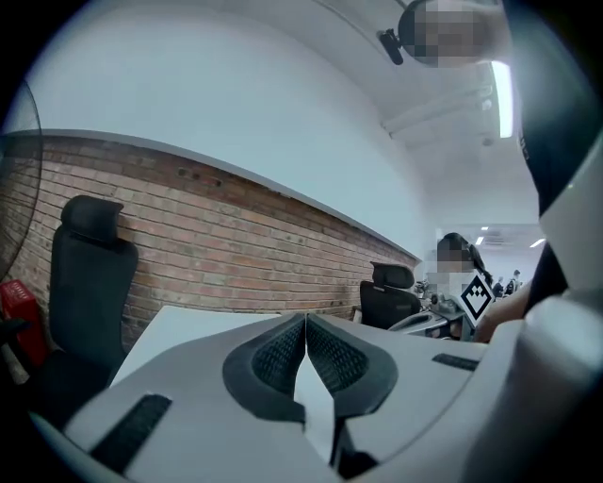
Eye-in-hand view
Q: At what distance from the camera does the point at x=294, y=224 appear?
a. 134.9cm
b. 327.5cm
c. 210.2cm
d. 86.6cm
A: d.
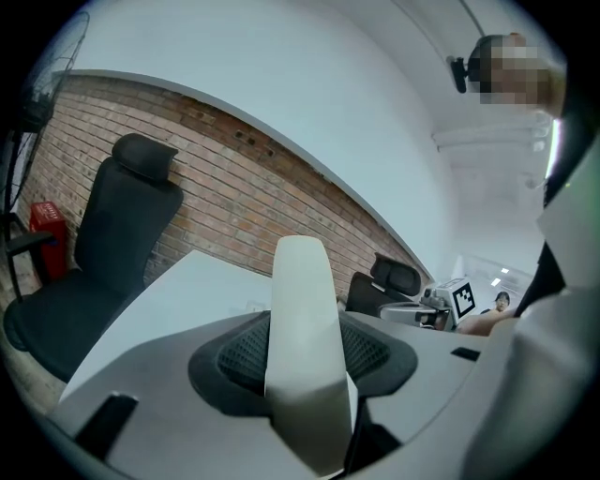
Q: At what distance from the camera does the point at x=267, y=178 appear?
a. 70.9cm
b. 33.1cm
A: a.
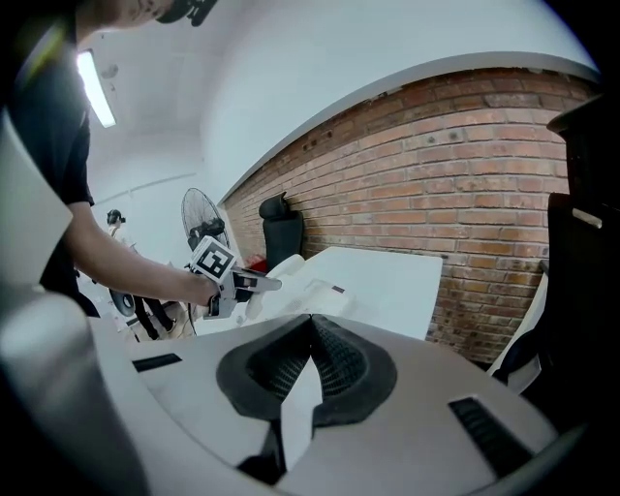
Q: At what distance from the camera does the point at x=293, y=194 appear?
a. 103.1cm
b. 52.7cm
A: a.
